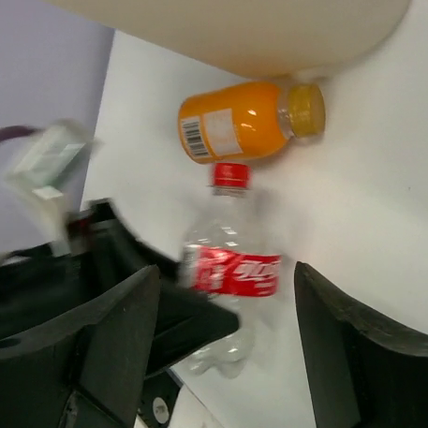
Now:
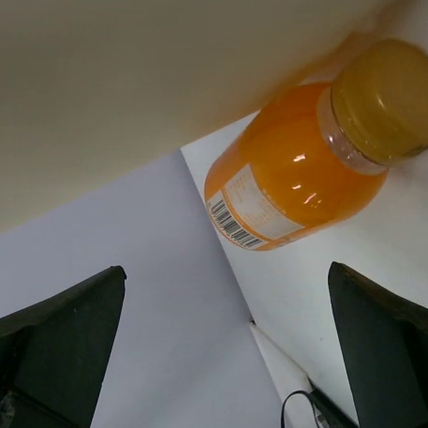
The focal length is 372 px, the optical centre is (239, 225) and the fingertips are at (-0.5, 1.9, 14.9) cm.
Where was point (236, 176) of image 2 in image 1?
[217, 112]
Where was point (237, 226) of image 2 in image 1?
[199, 140]
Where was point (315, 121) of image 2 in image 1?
[275, 102]
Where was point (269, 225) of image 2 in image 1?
[223, 145]
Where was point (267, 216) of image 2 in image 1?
[226, 140]
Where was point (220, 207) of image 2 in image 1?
[193, 126]
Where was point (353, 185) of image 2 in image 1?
[275, 142]
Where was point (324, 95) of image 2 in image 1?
[283, 94]
